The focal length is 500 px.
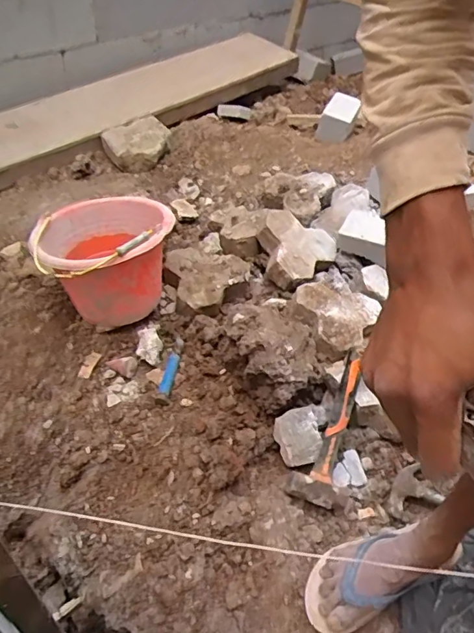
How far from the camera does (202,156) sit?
1.653 m

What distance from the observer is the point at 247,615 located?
2.524 ft

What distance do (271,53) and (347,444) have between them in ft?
5.688

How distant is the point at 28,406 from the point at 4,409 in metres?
0.046

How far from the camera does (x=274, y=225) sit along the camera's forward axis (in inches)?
46.77

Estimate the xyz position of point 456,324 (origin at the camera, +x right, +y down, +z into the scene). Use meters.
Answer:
(0.128, 0.005, 0.292)

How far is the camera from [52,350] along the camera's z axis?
1.087 metres

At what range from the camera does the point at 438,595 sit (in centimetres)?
79.4

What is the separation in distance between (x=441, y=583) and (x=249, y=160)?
1.278 metres

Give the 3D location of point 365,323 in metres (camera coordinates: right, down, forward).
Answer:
(0.272, 0.014, 1.064)

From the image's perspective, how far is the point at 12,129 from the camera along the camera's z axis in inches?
61.04

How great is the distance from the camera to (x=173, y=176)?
4.996ft

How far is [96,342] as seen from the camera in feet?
3.584

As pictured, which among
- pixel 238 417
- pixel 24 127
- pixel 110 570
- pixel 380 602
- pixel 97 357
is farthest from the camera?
pixel 24 127

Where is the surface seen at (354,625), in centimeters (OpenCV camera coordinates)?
(17.3, 45.4, 74.1)

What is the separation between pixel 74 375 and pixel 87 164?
2.698 feet

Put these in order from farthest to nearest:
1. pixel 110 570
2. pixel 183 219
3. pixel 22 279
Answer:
pixel 183 219 > pixel 22 279 > pixel 110 570

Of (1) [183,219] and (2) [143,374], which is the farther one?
(1) [183,219]

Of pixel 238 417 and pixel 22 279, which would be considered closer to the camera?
pixel 238 417

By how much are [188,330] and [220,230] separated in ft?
1.042

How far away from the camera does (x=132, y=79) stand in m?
1.895

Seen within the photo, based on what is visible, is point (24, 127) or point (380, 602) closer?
point (380, 602)

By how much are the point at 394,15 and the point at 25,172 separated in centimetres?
142.9
